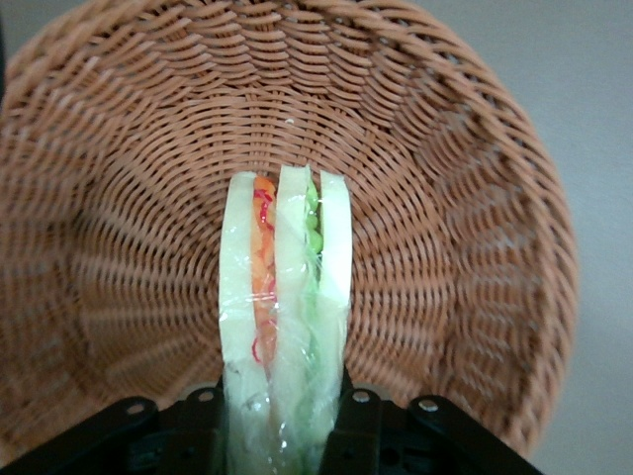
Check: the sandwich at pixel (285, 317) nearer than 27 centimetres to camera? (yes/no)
Yes
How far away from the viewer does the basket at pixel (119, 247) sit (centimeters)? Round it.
~21 centimetres
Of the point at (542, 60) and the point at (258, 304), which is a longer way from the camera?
The point at (542, 60)
